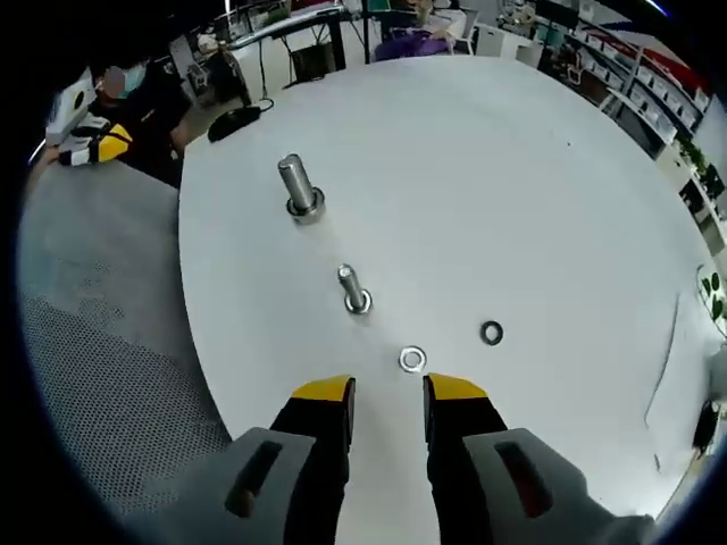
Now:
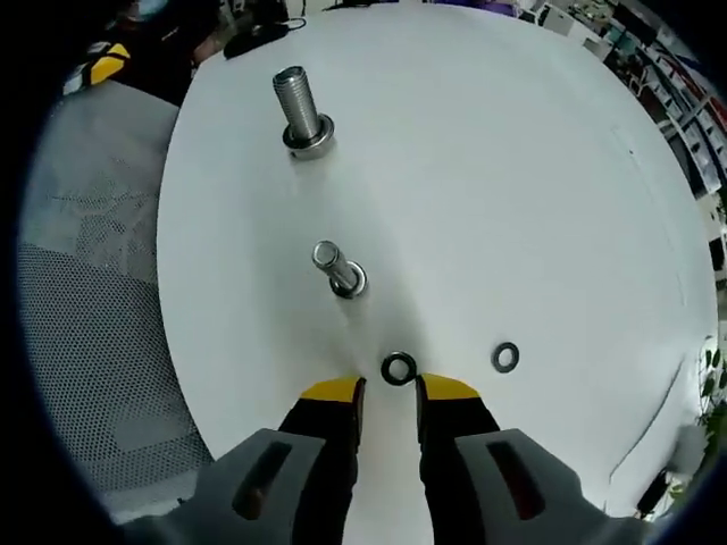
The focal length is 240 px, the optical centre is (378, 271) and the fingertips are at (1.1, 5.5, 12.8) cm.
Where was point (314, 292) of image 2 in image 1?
[331, 315]
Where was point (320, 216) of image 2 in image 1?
[325, 262]
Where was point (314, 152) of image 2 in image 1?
[313, 217]
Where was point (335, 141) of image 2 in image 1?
[325, 205]
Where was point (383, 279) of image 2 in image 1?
[384, 298]
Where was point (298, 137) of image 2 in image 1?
[298, 207]
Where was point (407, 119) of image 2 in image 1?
[378, 175]
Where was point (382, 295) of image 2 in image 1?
[386, 309]
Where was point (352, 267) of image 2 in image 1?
[358, 292]
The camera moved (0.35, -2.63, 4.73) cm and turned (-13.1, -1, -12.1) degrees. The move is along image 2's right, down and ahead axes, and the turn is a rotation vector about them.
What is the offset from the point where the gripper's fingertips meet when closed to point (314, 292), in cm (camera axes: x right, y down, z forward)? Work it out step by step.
Match in image 1: (331, 315)
Lens distortion: small
Corrected for the turn = (331, 315) rotated by (13.1, 1, 12.1) degrees = (333, 250)
Parallax in y = 250 - 292 = -42 px
Pixels from centre = 250 - 271 = -21 px
Depth = (focal length * move down - pixels from centre * move ahead) / parallax = (240 * (-2.63) - (-21) * 4.73) / (-42) = (-631.2 - (-99.33)) / (-42) = -531.87 / (-42) = 12.7 cm
Right of the camera = (x - centre x) * depth / focal length = (314 - 378) * 12.7 / 240 = -3.4 cm
Down from the camera = (y - centre y) * depth / focal length = (292 - 271) * 12.7 / 240 = 1.1 cm
Offset = (right, down, depth) - fingertips = (-3.4, 1.1, 12.7) - (1.1, 5.5, 12.8) = (-4.5, -4.4, -0.1) cm
If I closed now, would that point be between the fingertips? no
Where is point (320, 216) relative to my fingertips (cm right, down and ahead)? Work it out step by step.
Match in image 1: (325, 262)
Lens distortion: too large to triangulate
Estimated depth ~ 14.6 cm
Right of the camera ~ -3.6 cm
Down from the camera ~ -3.5 cm
Offset = (right, down, depth) - fingertips = (-3.6, -3.5, 14.6) - (1.1, 5.5, 12.8) = (-4.7, -9.0, 1.8) cm
If I closed now, would that point be between the fingertips? no
